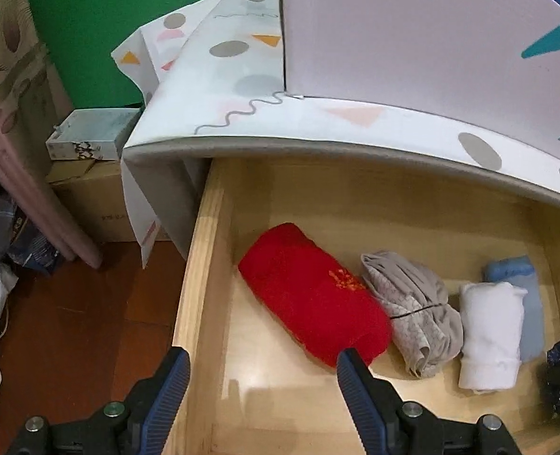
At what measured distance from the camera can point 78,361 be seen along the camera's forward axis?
1.576 ft

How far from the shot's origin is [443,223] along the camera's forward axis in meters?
0.28

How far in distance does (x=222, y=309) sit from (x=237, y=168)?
0.403 feet

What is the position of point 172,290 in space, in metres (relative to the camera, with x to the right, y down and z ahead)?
(-0.227, 0.128, 0.573)

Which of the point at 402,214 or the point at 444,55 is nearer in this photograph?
the point at 444,55

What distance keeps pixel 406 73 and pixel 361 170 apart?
18.0 cm

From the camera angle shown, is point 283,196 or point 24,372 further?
point 24,372

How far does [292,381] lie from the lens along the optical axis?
0.658ft

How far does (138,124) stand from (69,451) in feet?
0.55

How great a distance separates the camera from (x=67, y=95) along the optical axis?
46.9 cm

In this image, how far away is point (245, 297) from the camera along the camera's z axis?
9.32 inches

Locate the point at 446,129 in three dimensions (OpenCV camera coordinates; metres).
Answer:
(0.100, -0.063, 0.149)

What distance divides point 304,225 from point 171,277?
1.372ft

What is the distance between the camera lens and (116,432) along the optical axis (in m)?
0.05

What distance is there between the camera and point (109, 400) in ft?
1.45

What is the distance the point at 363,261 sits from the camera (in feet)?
0.71

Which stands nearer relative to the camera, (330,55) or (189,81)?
(330,55)

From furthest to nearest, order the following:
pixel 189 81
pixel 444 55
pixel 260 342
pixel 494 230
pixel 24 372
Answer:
pixel 24 372
pixel 494 230
pixel 260 342
pixel 189 81
pixel 444 55

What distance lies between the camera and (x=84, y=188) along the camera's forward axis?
461mm

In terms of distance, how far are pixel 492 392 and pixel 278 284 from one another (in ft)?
0.75

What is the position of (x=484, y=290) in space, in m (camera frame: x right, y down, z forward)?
(0.172, 0.044, 0.195)

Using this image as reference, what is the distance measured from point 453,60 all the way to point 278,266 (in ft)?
0.60

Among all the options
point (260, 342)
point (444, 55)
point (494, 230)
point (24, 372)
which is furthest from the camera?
point (24, 372)
